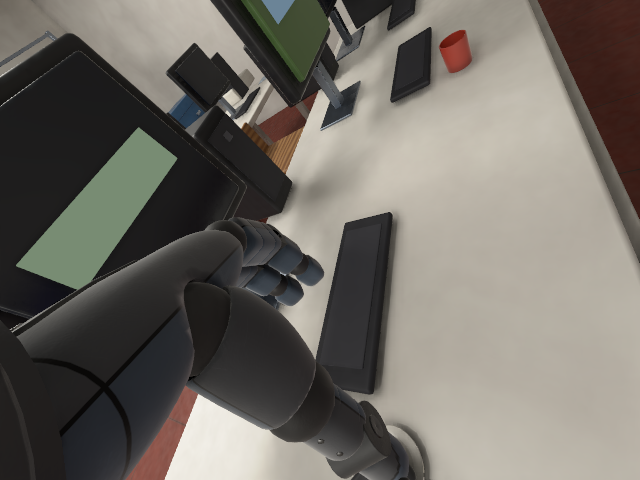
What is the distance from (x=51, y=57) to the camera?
0.563m

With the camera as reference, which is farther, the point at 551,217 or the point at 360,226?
the point at 360,226

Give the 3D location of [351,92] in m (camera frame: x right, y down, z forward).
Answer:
(0.153, -0.715, 1.365)

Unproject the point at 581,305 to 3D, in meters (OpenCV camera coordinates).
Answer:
(0.401, 0.101, 0.432)

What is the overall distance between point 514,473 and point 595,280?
1.009ft

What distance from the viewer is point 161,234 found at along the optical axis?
2.103ft

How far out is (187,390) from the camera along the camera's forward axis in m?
2.082

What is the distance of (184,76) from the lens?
2.368 m

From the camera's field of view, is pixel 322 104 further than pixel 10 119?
Yes

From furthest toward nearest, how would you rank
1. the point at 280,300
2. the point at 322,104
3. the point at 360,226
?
the point at 322,104 → the point at 360,226 → the point at 280,300

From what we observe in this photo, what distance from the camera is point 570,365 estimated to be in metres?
0.404

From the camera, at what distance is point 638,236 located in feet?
1.563

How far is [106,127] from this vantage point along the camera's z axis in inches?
23.26

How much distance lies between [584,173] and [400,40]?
1210mm

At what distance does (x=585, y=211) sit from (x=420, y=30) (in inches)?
48.44

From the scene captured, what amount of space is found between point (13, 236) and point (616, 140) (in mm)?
2022

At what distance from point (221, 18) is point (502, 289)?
4567 mm

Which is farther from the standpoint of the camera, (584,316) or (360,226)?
(360,226)

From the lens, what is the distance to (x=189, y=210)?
704 mm

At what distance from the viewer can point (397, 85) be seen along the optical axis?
1.089 metres

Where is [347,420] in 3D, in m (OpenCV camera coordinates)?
(0.008, 0.056, 0.087)

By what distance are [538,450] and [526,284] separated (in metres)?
0.244

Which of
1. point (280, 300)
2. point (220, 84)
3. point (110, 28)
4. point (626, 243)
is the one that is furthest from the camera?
point (110, 28)
